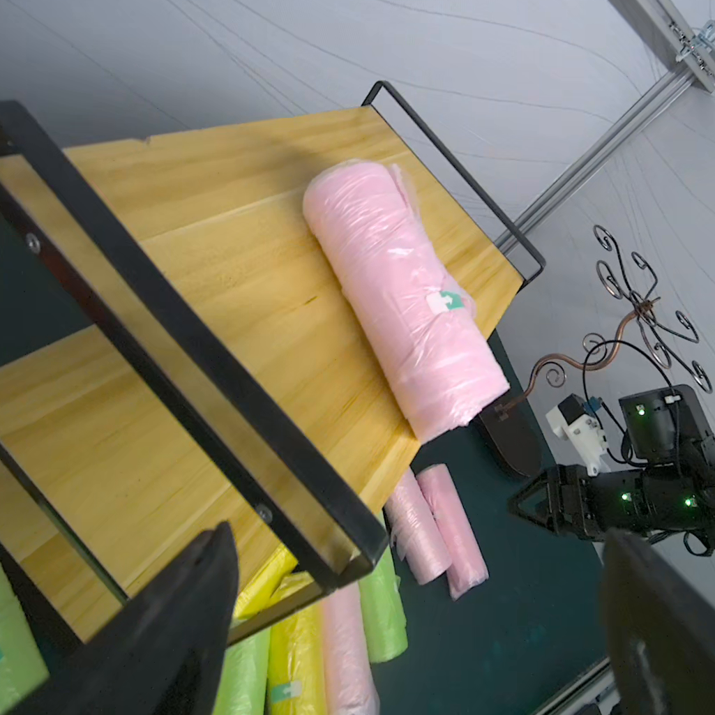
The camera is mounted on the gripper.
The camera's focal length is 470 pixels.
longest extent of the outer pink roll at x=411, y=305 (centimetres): 13
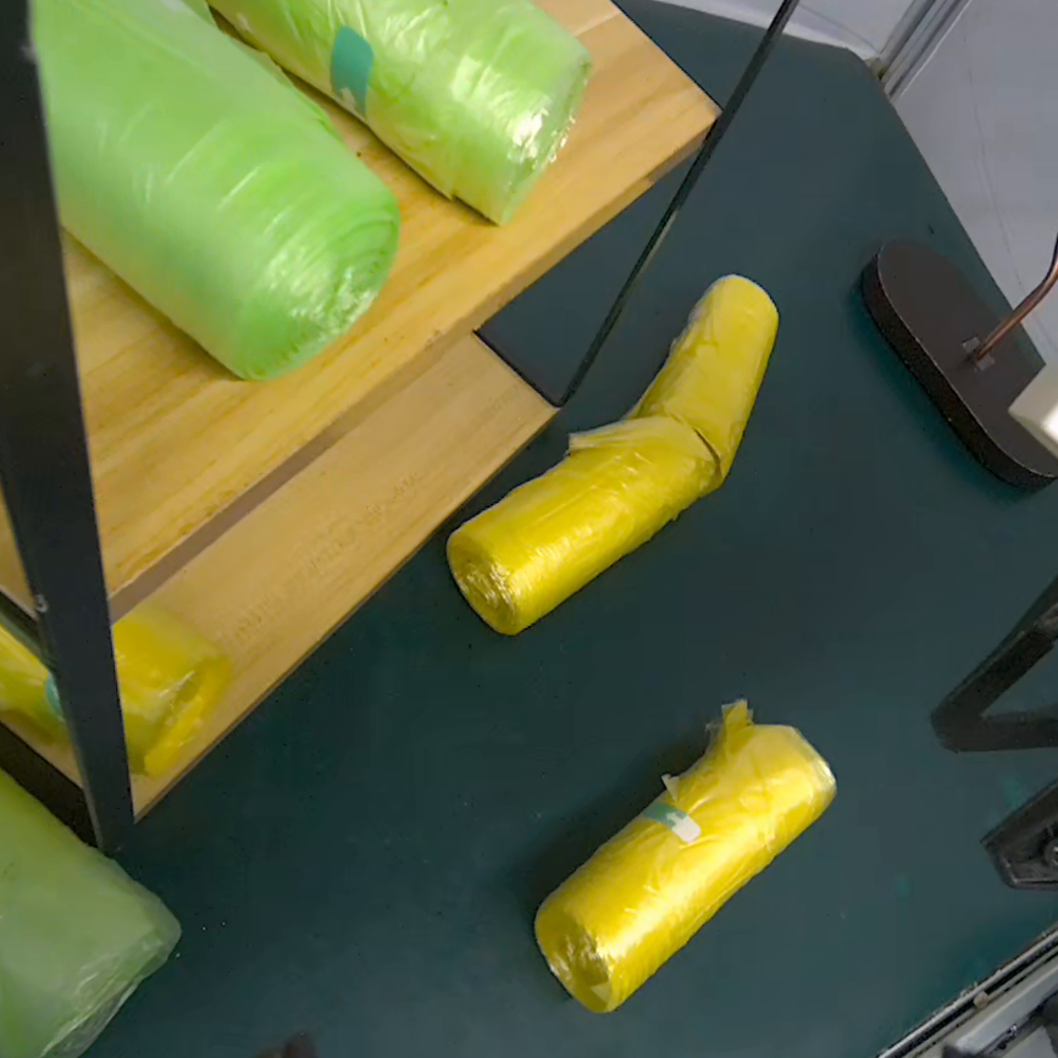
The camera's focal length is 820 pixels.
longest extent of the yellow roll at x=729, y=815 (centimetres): 14
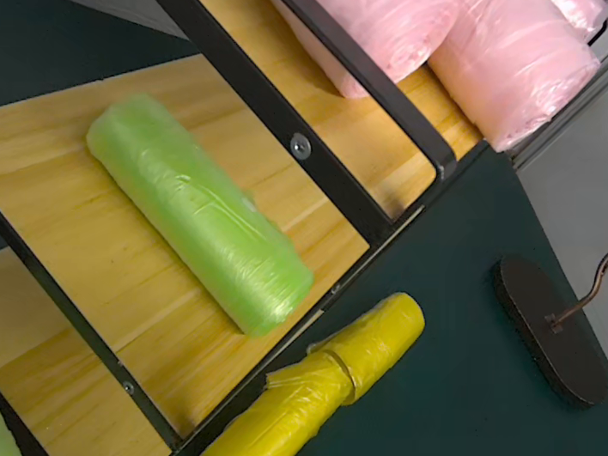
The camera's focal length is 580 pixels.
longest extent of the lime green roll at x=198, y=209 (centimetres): 14
